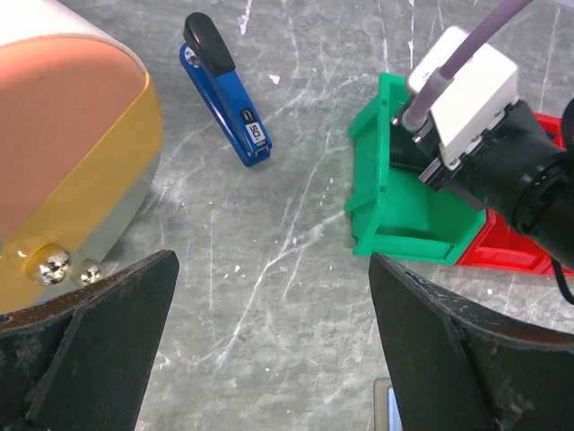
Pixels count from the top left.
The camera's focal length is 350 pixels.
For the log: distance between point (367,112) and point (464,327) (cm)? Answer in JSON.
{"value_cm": 32.9}

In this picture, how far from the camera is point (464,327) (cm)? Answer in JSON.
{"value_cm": 7.7}

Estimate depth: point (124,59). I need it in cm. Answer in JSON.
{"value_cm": 16.0}

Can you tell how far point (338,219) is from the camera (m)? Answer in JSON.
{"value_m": 0.393}

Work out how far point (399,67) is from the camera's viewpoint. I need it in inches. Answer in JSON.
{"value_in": 18.2}

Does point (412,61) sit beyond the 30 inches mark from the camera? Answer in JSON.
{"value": false}

